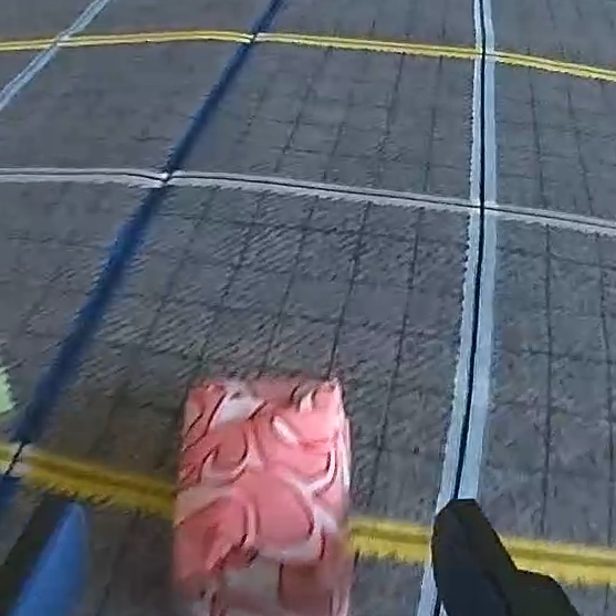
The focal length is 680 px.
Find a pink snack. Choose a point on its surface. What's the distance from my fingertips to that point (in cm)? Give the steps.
Where the fingertips would meet: at (262, 513), depth: about 12.9 cm
Pink snack: at (260, 541), depth: about 11.5 cm
Ahead = object depth - fingertip depth = 11.5 - 12.9 = -1.4 cm
Right of the fingertips: about -0.1 cm
Down from the fingertips: about 0.1 cm
Distance = sqrt(ahead^2 + right^2 + down^2) = sqrt((-1.4)^2 + (-0.1)^2 + 0.1^2) = 1.4 cm
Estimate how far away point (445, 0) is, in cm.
30.7
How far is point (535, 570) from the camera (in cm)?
12.7
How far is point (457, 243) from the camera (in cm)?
19.0
